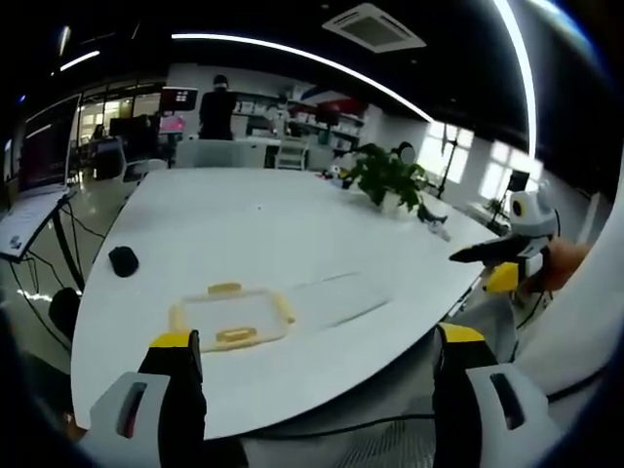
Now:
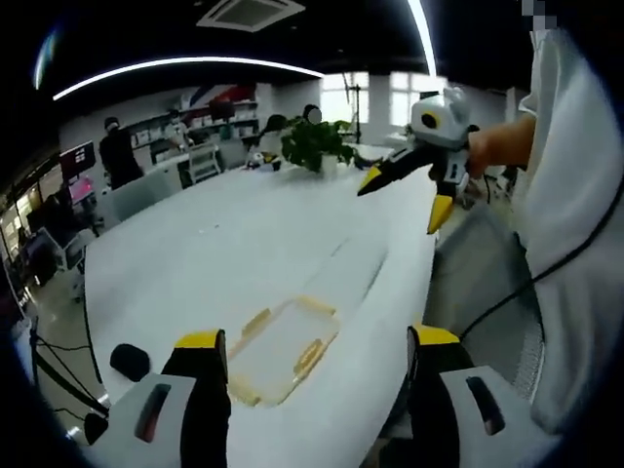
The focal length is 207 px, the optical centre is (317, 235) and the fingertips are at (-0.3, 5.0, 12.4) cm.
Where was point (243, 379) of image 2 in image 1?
[184, 321]
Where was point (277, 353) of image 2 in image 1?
[221, 320]
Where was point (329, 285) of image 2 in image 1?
[307, 299]
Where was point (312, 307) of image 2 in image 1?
[277, 307]
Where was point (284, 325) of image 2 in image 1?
[246, 305]
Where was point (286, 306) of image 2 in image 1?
[258, 294]
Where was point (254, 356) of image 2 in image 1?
[205, 311]
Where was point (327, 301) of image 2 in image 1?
[293, 310]
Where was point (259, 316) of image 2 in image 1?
[228, 285]
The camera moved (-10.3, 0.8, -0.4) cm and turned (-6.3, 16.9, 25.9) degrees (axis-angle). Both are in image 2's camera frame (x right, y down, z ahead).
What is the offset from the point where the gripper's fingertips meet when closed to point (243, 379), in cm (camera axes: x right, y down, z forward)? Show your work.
Same point in image 1: (184, 321)
Lens distortion: too large to triangulate
Depth: about 22.4 cm
Right of the camera: about -10.3 cm
Down from the camera: about 20.2 cm
From the fingertips = (right, down, depth) - fingertips = (-10.3, 20.2, 22.4) - (-0.3, 5.0, 12.4) = (-10.0, 15.2, 10.0) cm
Is that point where the fingertips would close? no
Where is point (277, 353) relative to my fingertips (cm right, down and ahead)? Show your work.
Same point in image 1: (221, 320)
Lens distortion: significant, but it mostly cancels in the depth
Corrected for the turn = (221, 320) rotated by (6.3, -16.9, -25.9) degrees = (195, 358)
Parallax in x = 195 - 277 = -82 px
Pixels from centre = 195 - 317 = -122 px
Depth = (focal length * move right - pixels from centre * move ahead) / parallax = (207 * (-10.3) - (-122) * (-0.4)) / (-82) = (-2132.1 - 48.8) / (-82) = -2180.9 / (-82) = 26.6 cm
Right of the camera: about -5.9 cm
Down from the camera: about 17.4 cm
From the fingertips = (right, down, depth) - fingertips = (-5.9, 17.4, 26.6) - (-0.3, 5.0, 12.4) = (-5.6, 12.4, 14.2) cm
Is that point where the fingertips would close? no
